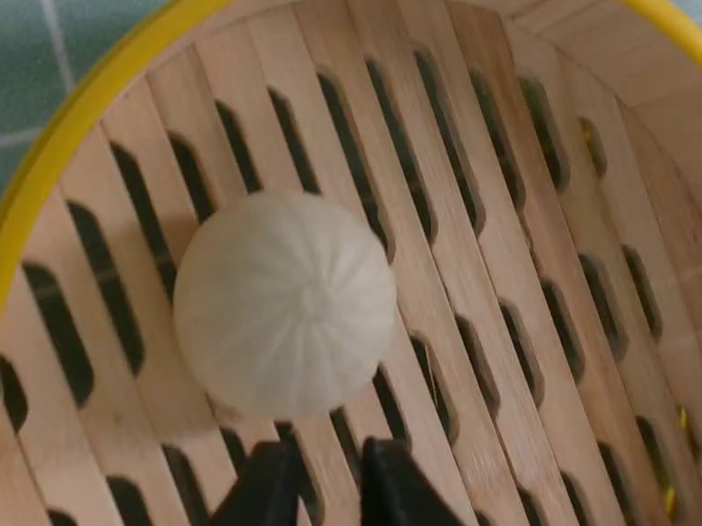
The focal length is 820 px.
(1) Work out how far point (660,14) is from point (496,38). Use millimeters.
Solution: 41 mm
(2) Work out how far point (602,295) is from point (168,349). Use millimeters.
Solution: 127 mm
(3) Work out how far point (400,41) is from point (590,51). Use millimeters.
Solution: 51 mm
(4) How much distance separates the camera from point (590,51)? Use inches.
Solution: 8.9 in
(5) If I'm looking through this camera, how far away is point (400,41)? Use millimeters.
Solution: 220 mm
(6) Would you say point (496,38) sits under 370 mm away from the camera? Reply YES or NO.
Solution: YES
